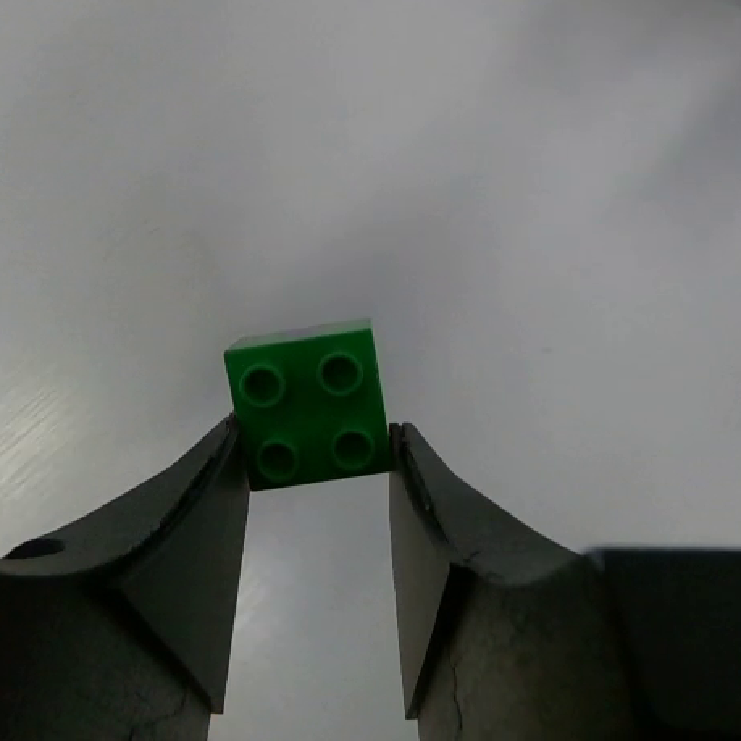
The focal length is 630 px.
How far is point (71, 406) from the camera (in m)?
0.265
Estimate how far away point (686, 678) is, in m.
0.030
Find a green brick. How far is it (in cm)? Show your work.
Location: (305, 385)
Opposite edges: (296, 331), (319, 479)
Apparent size = √((319 − 296)² + (479 − 331)²) = 150 px
Physical size ≈ 3.2 cm
Depth = focal length × physical size / apparent size = 630 × 3.2 / 150 = 13.4 cm
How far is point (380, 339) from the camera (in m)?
0.308
